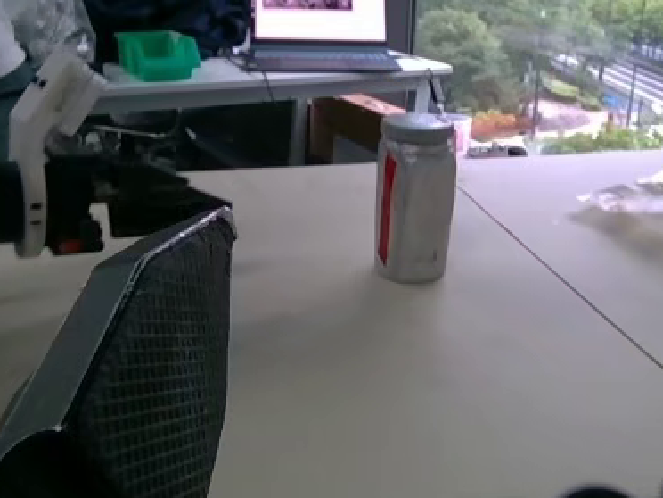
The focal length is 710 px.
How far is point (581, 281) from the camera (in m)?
0.50
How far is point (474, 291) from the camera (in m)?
0.48
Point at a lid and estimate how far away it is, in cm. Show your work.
Location: (426, 131)
Edge pixels: (382, 126), (453, 132)
Size in pixels = sqrt((453 - 382)^2 + (132 - 126)^2) = 71 px
Physical size ≈ 4.6 cm
Depth = focal length * physical size / size in pixels = 710 * 4.6 / 71 = 46.0 cm
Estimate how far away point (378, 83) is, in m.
1.49
